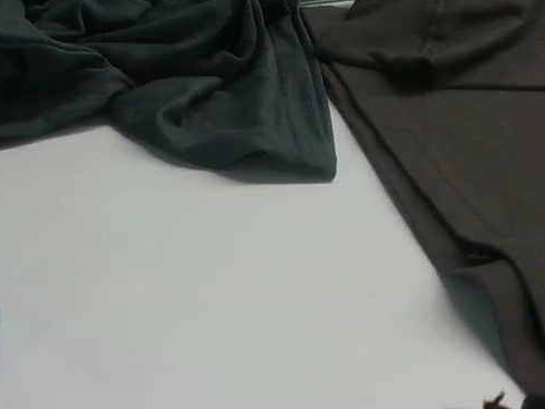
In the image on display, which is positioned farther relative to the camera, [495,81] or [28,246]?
[495,81]

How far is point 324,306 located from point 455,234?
0.233 ft

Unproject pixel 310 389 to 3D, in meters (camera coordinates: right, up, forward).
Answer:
(0.013, -0.065, 0.357)

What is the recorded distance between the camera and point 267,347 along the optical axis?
37.5 cm

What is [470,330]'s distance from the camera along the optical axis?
383 mm

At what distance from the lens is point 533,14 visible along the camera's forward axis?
0.603m

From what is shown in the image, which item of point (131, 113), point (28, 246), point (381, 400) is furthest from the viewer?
point (131, 113)

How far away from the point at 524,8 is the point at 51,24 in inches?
10.43

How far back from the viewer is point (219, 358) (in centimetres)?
37.1

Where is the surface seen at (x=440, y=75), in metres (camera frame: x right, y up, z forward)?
(0.087, 0.068, 0.551)

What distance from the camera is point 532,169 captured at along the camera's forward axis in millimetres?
476

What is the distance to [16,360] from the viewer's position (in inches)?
14.60

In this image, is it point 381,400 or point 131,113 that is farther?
point 131,113

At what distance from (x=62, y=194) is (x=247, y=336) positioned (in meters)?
0.138

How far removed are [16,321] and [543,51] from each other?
342mm

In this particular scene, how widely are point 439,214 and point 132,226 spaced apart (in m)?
0.134

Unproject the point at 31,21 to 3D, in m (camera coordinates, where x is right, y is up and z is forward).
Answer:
(-0.136, 0.104, 0.559)

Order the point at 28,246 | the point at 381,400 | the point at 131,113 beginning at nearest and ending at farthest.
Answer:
the point at 381,400 < the point at 28,246 < the point at 131,113

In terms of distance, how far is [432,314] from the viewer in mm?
391

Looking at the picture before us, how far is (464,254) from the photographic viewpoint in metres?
0.424

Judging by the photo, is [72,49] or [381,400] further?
[72,49]

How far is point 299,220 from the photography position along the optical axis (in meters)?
0.446

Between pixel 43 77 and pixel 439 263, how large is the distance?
0.223m
